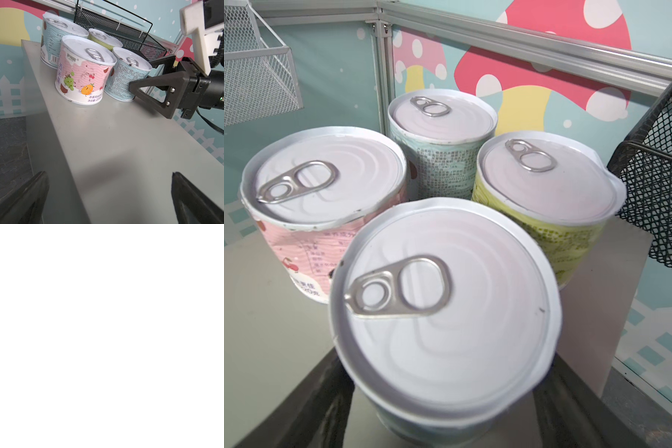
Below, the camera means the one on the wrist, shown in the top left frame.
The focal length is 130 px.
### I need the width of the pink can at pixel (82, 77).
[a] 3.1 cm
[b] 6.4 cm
b

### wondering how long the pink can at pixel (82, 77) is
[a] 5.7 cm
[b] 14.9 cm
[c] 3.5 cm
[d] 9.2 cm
d

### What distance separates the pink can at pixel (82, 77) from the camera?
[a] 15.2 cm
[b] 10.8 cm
a

